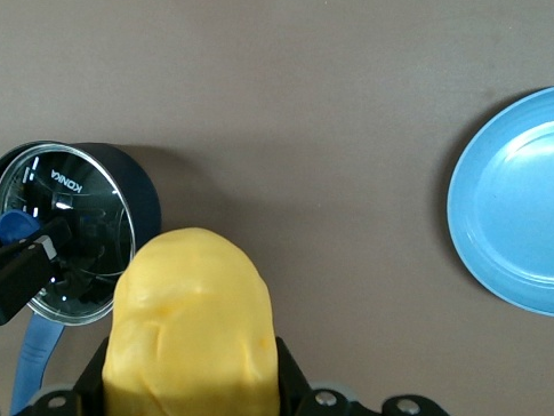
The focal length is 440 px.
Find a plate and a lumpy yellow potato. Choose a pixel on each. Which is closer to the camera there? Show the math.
Plate: at (516, 196), depth ≈ 38.1 cm
Lumpy yellow potato: at (190, 373), depth ≈ 11.8 cm
Comparison: 11.8 < 38.1
Closer to the camera: lumpy yellow potato
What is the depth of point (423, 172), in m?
0.404
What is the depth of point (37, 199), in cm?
43.5
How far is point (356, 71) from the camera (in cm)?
40.4
